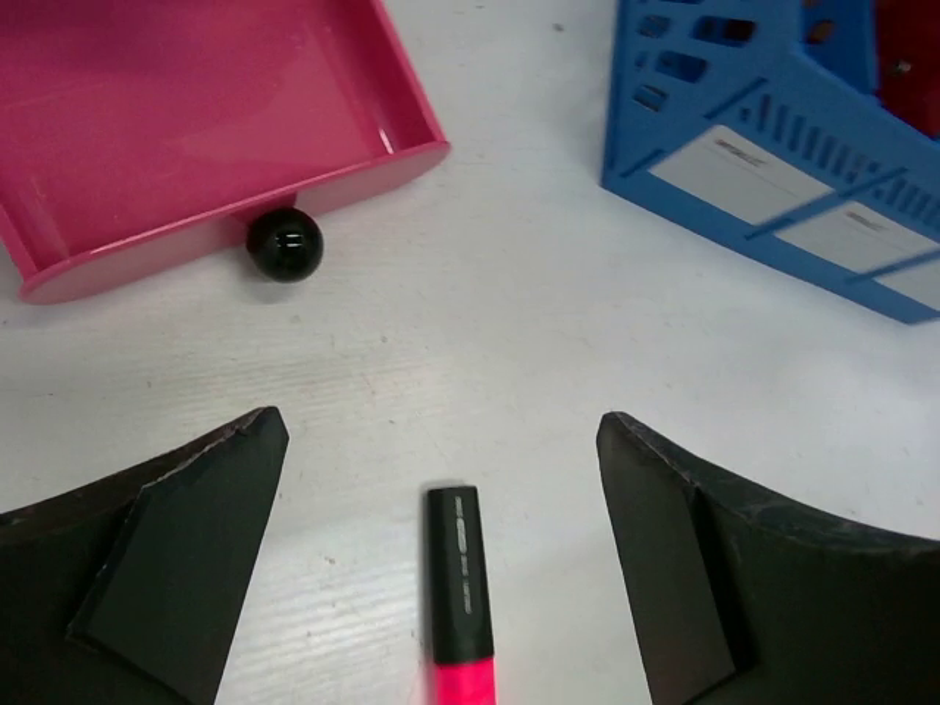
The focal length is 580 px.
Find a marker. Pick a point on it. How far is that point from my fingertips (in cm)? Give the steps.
Where the fingertips would meet: at (438, 423), depth ≈ 14.9 cm
Marker: at (461, 624), depth ≈ 24.6 cm
Forward = object depth - fingertip depth = 24.6 - 14.9 = 9.7 cm
Right of the fingertips ≈ 0.7 cm
Down from the fingertips ≈ 9.8 cm
Straight-line distance = √(forward² + right² + down²) = √(9.7² + 0.7² + 9.8²) = 13.8 cm
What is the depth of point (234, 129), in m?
0.256
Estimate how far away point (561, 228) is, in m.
0.338
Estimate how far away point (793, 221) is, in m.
0.361
